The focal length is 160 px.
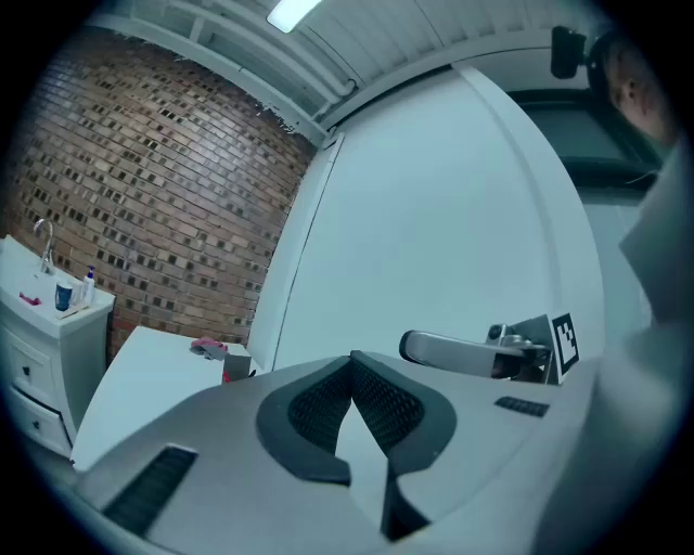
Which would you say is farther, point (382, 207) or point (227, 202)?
point (227, 202)

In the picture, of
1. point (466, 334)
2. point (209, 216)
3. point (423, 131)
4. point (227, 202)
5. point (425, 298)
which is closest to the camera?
point (466, 334)

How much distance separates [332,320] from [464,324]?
39.9cm

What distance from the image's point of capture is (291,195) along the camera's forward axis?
1180 millimetres

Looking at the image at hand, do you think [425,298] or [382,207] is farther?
[382,207]

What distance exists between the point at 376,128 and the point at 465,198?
88.0 cm

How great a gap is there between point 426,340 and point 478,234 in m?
0.382

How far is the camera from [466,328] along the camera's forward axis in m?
0.304

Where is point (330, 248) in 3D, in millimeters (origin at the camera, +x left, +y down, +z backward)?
(75, -122, -691)

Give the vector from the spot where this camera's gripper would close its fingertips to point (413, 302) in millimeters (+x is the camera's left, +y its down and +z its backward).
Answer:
(-162, 13, -293)

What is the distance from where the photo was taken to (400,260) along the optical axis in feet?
1.526

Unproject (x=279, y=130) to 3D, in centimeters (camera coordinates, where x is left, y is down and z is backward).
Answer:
(56.8, -122.0, -102.6)

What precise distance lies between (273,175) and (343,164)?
1.818 feet

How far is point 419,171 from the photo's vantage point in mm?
518

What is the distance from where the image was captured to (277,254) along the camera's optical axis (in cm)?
104.4

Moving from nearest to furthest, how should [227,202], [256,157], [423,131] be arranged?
[423,131]
[227,202]
[256,157]

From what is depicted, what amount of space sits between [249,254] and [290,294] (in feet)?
1.581

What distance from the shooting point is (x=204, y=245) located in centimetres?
76.1

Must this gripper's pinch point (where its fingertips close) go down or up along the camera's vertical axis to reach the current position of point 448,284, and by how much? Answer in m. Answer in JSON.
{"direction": "up", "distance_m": 0.036}

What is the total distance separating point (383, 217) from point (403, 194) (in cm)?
11.3

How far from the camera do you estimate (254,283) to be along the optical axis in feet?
3.297

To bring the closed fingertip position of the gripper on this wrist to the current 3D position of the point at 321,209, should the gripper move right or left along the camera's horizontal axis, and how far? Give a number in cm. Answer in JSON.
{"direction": "left", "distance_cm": 15.2}

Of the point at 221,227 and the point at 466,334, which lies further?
the point at 221,227

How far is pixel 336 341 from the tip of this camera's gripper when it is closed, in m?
0.435

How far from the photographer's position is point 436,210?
435 mm

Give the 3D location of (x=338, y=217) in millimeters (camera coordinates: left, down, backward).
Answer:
(41, -278, -730)

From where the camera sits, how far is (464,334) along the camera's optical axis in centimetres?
30.2
